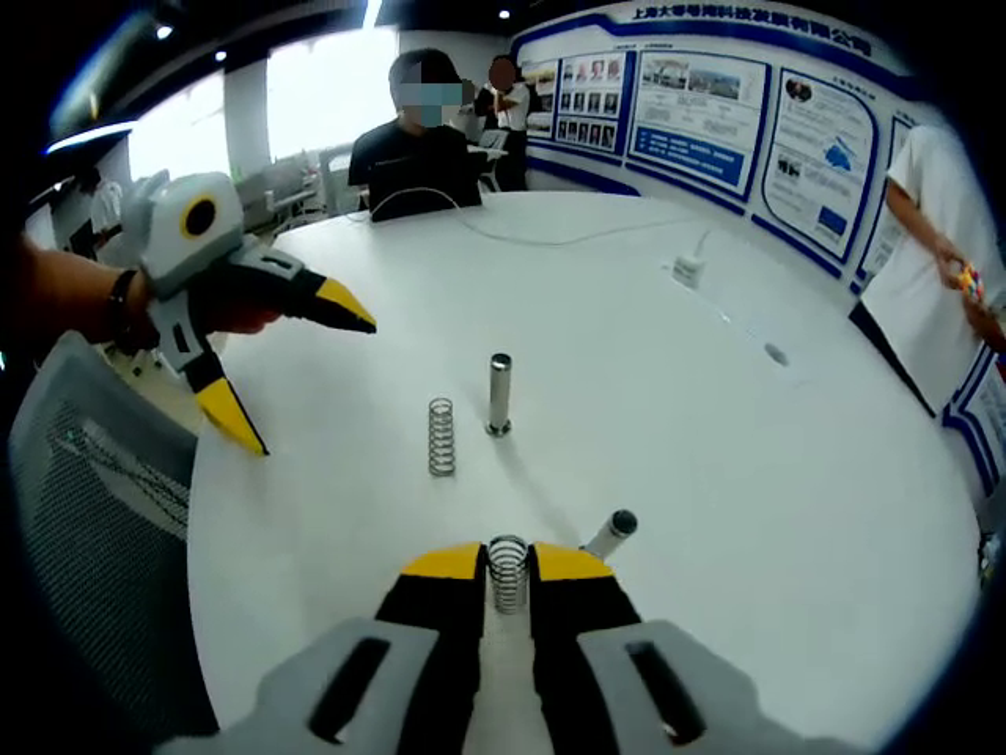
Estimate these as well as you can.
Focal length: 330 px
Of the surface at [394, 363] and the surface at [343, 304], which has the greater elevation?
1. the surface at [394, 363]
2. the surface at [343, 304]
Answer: 2
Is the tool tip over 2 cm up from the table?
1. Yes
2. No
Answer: 1
